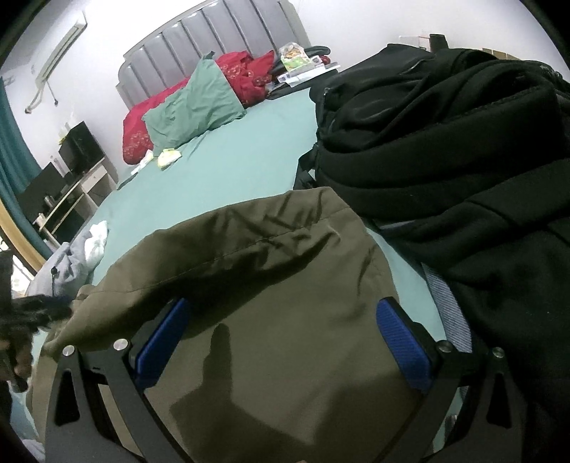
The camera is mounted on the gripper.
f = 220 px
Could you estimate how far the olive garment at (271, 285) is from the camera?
Around 0.159 m
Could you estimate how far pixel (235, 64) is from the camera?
Around 0.817 m
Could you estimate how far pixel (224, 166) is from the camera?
Around 0.432 m
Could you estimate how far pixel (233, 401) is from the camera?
Around 0.104 m
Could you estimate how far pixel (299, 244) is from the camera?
Around 0.163 m
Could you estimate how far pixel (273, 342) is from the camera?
Around 0.129 m
